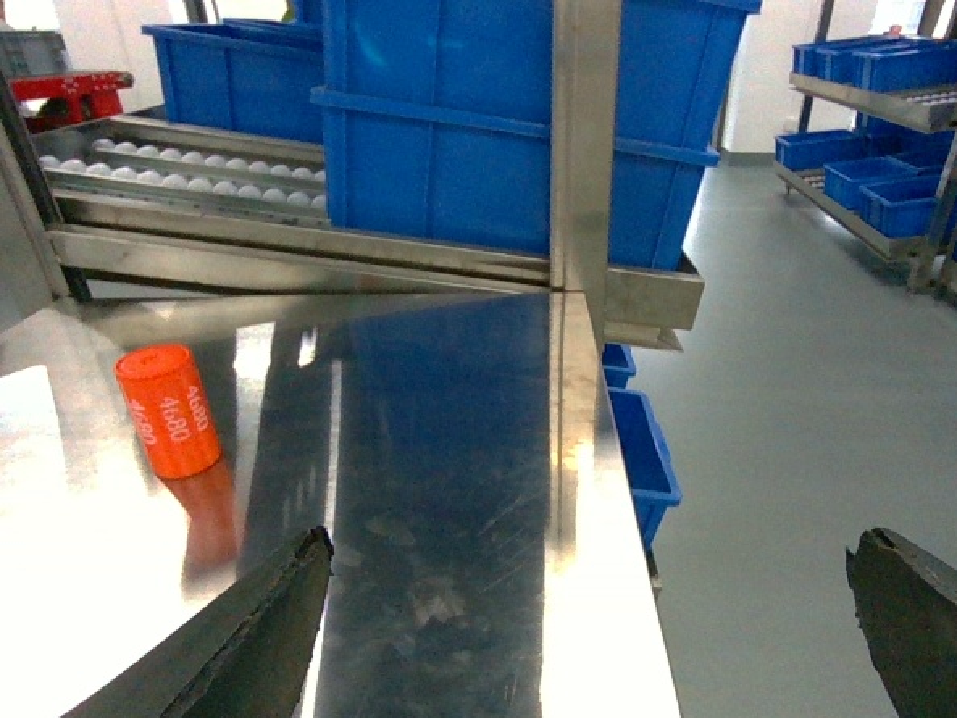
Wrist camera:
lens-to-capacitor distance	42.4 centimeters
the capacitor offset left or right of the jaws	left by 25.0 centimeters
